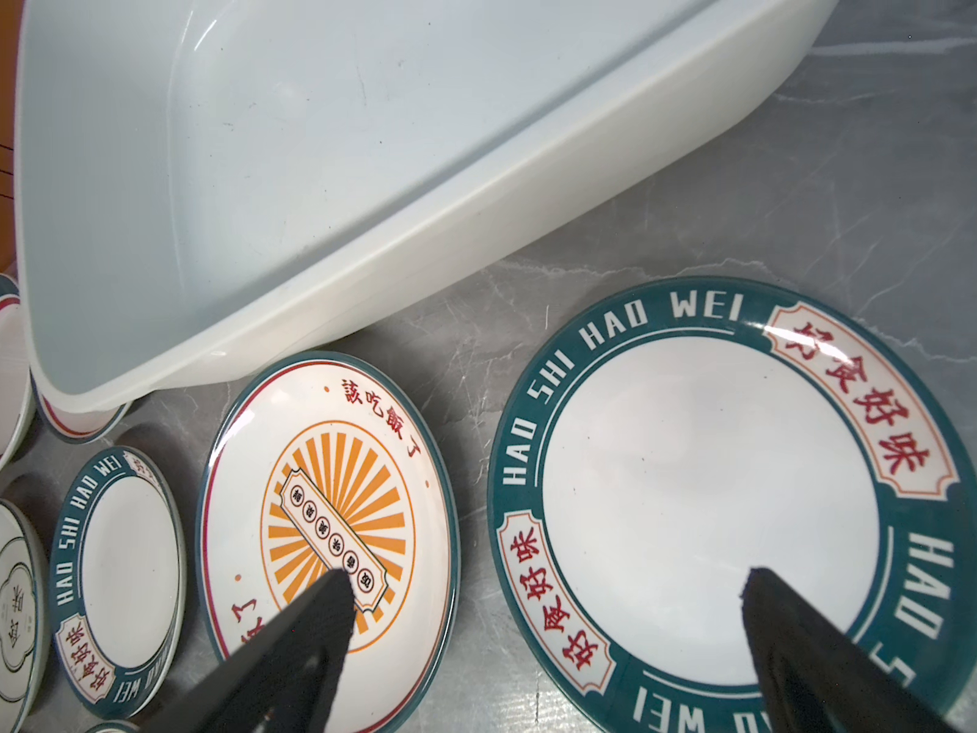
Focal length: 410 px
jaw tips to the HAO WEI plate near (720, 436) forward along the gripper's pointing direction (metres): 0.077
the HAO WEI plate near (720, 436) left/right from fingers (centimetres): right: 7.5
